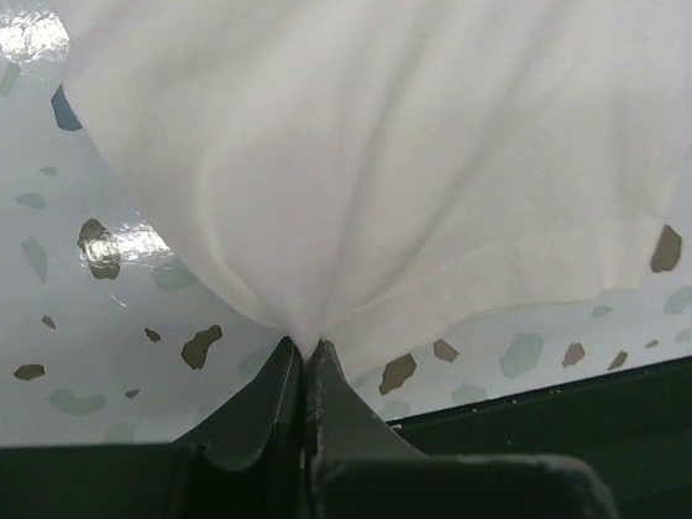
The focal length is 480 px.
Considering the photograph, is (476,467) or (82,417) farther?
(82,417)

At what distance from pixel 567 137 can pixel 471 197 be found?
0.037 m

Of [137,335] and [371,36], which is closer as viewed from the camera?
[371,36]

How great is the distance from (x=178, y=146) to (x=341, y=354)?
0.299 feet

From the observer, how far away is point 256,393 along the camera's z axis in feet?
0.319

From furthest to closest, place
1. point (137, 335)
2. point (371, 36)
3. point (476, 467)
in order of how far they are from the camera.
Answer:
point (137, 335), point (371, 36), point (476, 467)

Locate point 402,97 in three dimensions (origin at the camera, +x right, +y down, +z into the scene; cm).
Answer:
(1.7, -5.1, 15.1)

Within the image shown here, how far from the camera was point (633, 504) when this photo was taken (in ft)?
0.711

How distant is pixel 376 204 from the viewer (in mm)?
160

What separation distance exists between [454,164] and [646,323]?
107 millimetres

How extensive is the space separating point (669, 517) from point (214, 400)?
0.214 metres

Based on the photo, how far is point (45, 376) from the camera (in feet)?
0.544

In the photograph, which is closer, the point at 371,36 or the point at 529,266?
the point at 371,36

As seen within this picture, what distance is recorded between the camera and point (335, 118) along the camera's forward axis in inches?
5.88

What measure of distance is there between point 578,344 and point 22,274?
204mm

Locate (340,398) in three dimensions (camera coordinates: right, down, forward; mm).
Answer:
(-1, 28, 96)

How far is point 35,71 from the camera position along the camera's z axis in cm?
13.7

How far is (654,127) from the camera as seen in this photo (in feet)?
0.542

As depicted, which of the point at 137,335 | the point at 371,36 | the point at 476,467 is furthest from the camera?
the point at 137,335

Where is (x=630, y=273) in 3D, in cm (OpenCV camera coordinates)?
(10.7, 0.5, 18.3)

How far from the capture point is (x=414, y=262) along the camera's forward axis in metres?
0.170

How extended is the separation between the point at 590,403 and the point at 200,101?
18.8 cm

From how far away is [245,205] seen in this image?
154mm
